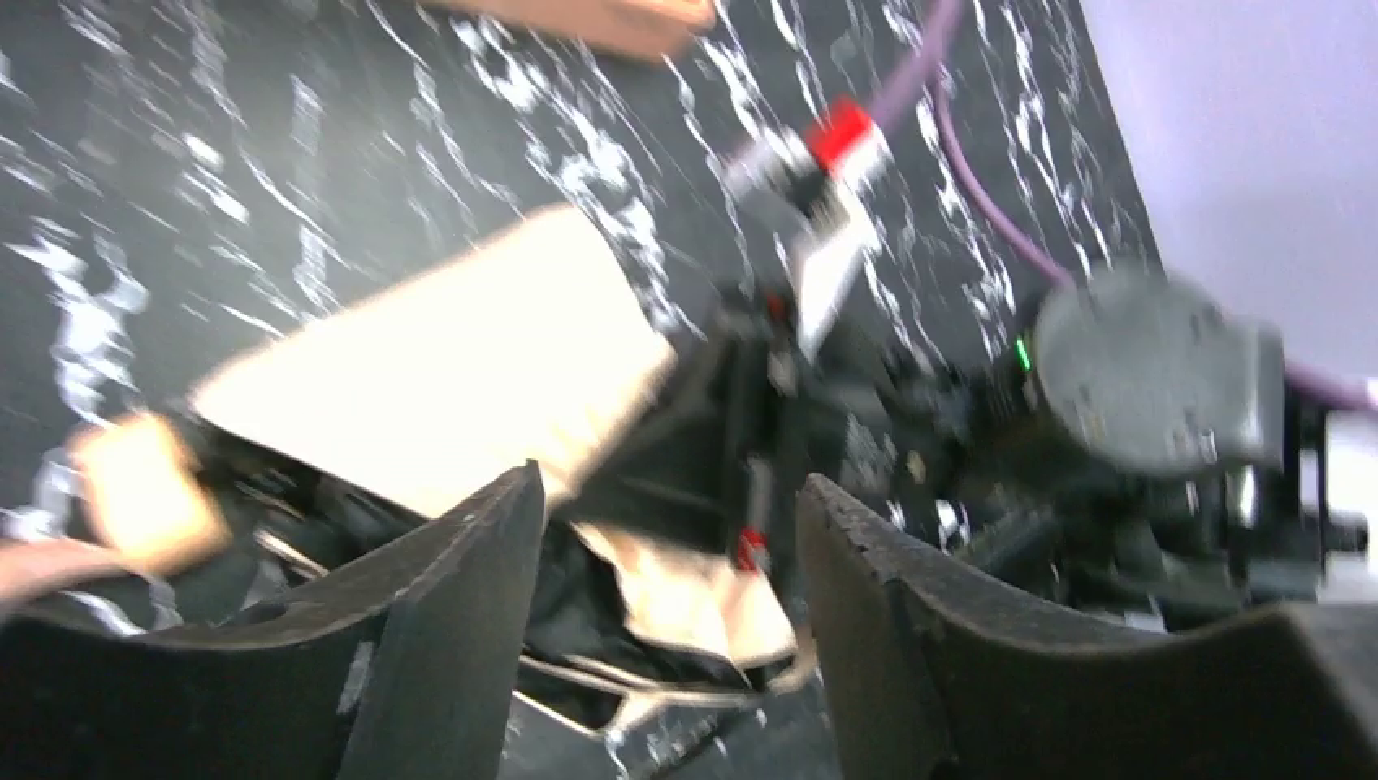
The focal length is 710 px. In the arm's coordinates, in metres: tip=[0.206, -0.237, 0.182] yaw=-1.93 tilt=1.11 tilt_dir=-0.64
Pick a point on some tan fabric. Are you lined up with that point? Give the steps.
Tan fabric: pixel (494, 366)
Where the gripper would land, going straight down: (469, 494)
Offset right in the picture ≈ -0.011 m (as if seen from straight overhead; perspective puts the point's pixel right of the landing spot)
Offset up in the picture ≈ 0.041 m
Picture right, in the arm's axes = (cos(yaw), sin(yaw)) = (cos(-1.93), sin(-1.93)) = (-0.352, -0.936)
Picture up, in the arm's axes = (-sin(yaw), cos(yaw)) = (0.936, -0.352)
Move = offset right × picture right + offset up × picture up = -0.011 × (-0.352, -0.936) + 0.041 × (0.936, -0.352) = (0.042, -0.004) m
Goal = tip + move = (0.206, -0.237) + (0.042, -0.004) = (0.248, -0.241) m
Distance to move = √(0.042² + (-0.004)²) = 0.042 m
Lined up (within 0.02 m)? 0.042 ≥ 0.02, so no
